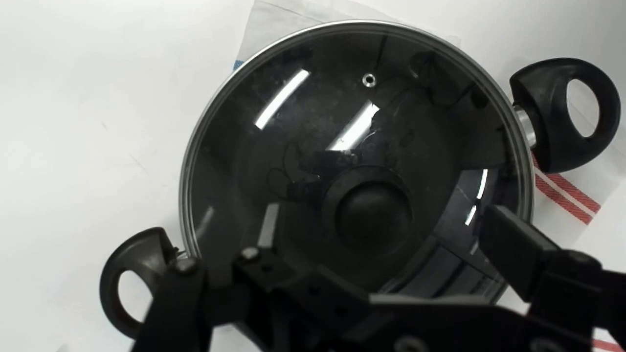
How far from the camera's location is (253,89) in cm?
26.4

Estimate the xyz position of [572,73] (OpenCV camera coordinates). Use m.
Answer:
(0.180, -0.072, 0.250)

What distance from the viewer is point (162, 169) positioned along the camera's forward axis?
36.9cm

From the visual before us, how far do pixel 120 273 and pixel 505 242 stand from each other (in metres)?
0.251

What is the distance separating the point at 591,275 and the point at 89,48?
42.1 centimetres

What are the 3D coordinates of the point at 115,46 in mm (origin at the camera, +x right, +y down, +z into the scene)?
(-195, -129, 354)

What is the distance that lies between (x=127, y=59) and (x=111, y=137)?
0.080m

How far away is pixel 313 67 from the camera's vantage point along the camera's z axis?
266mm

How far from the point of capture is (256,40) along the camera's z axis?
0.354 metres

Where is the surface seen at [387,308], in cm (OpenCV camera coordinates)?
(1.9, 3.4, 9.2)

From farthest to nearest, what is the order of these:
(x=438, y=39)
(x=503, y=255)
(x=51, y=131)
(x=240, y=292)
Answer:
1. (x=51, y=131)
2. (x=438, y=39)
3. (x=503, y=255)
4. (x=240, y=292)

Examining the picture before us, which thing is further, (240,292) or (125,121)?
(125,121)

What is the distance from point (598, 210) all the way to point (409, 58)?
286mm

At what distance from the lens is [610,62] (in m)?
0.367

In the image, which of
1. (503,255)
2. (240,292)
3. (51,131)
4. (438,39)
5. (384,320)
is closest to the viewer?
(384,320)

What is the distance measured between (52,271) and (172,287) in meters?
0.368

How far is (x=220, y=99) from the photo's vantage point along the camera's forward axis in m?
0.255

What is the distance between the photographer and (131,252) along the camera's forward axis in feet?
0.861

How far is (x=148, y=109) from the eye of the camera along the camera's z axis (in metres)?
0.362

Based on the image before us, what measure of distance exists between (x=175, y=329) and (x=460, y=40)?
37.4cm

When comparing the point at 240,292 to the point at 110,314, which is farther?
the point at 110,314

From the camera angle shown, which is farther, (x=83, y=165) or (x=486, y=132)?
(x=83, y=165)

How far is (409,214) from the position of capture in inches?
8.50
